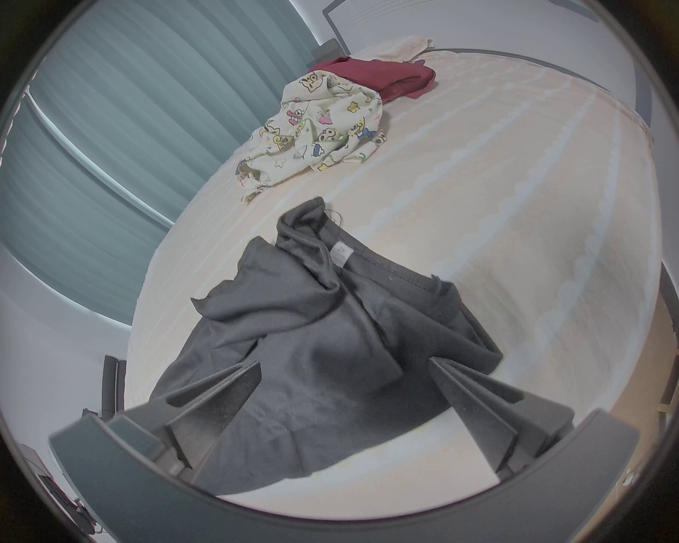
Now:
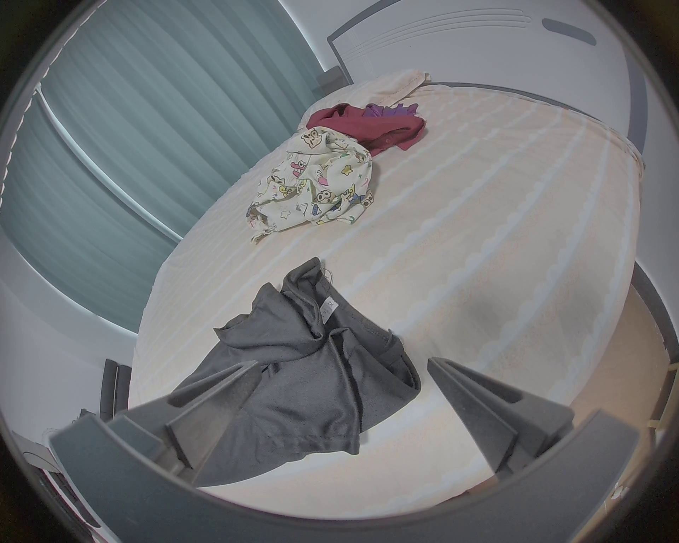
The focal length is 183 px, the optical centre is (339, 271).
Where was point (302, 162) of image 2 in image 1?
[299, 110]
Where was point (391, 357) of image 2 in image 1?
[445, 311]
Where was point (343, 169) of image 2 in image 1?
[349, 106]
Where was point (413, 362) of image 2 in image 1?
[477, 318]
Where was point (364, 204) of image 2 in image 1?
[376, 141]
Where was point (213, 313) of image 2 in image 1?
[198, 287]
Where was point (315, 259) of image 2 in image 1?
[318, 198]
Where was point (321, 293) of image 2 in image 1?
[328, 239]
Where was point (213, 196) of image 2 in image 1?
[206, 178]
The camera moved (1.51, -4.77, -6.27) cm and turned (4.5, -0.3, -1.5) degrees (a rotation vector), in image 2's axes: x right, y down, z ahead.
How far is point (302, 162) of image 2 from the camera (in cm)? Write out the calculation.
In image 1: (299, 110)
Lens distortion: too large to triangulate
Depth ≈ 36.8 cm
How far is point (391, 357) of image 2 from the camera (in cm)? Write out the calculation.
In image 1: (445, 311)
Lens distortion: too large to triangulate
Depth ≈ 16.3 cm
